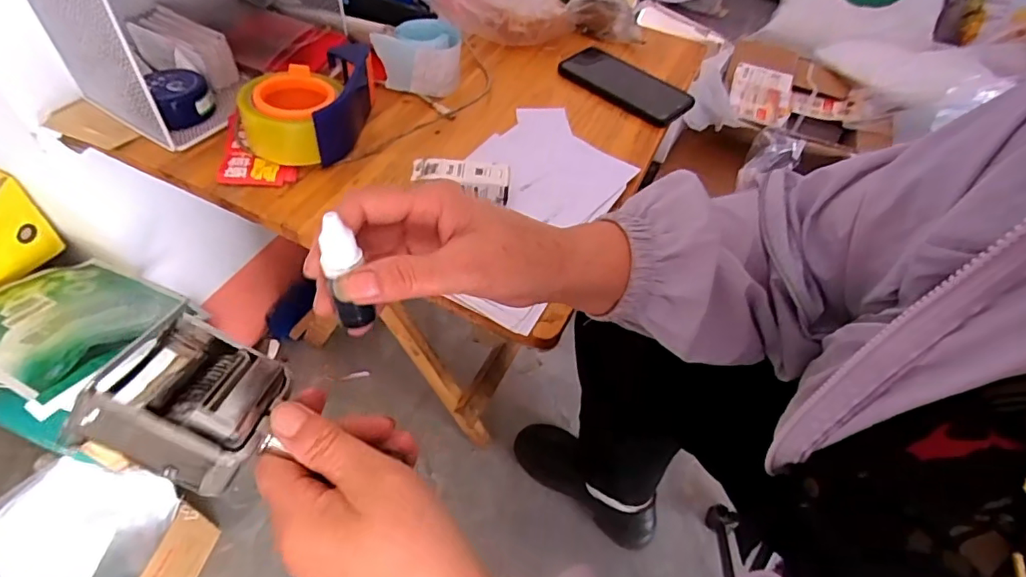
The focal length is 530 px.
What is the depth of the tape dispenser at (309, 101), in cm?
53.9
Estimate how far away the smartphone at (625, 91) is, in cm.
65.6
